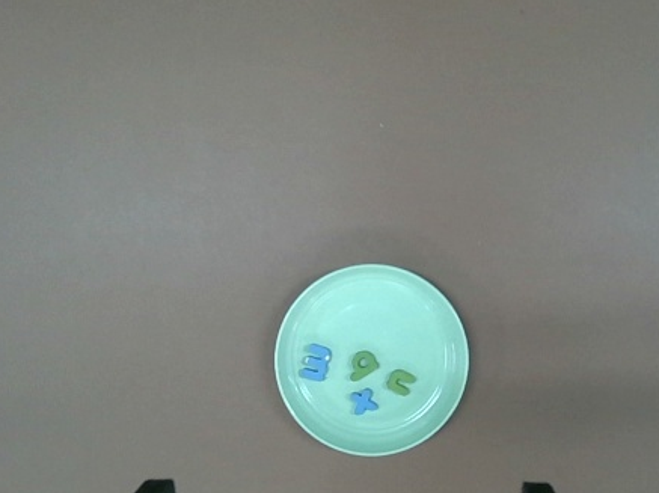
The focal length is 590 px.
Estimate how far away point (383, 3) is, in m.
0.605
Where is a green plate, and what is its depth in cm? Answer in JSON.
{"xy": [371, 341], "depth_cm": 62.3}
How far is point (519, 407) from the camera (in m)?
0.632
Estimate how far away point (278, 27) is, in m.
0.605
